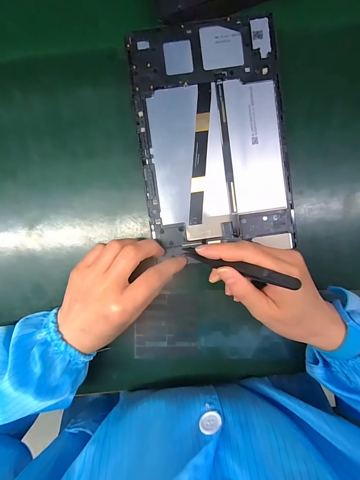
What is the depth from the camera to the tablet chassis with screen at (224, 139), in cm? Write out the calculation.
Opposite edges: (200, 21), (223, 241)
Real size parallel to the image plane: about 22.8 cm
Apparent size = sqrt((223 - 200)^2 + (241 - 21)^2) = 221 px
Focal length: about 250 px
Depth = focal length * real size / apparent size = 250 * 22.8 / 221 = 25.8 cm
